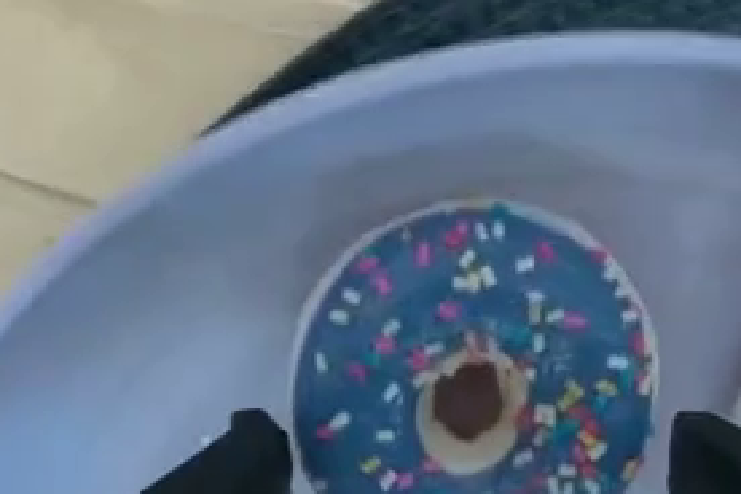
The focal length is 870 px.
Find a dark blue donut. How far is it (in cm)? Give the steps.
Pixel: (473, 390)
Edges: (293, 390), (651, 390)
Apparent size = 651 - 293 = 358 px
Physical size ≈ 4.2 cm
Depth = focal length · physical size / apparent size = 870 · 4.2 / 358 = 10.2 cm
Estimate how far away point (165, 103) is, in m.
0.12
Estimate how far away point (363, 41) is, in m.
0.11
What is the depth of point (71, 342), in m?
0.10
